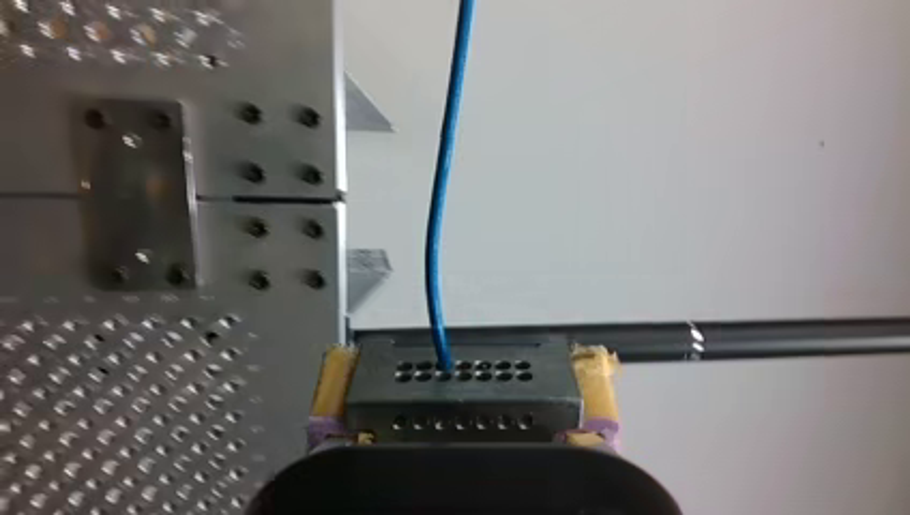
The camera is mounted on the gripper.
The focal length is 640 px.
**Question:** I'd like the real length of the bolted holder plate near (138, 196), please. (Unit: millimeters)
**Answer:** 97 millimeters

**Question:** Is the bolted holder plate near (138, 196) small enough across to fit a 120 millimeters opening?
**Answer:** Yes

